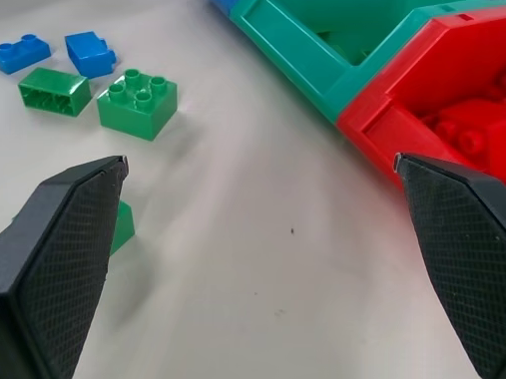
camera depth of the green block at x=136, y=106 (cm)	20.6
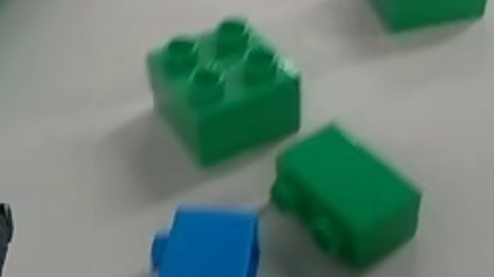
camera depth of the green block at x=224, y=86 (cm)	21.2
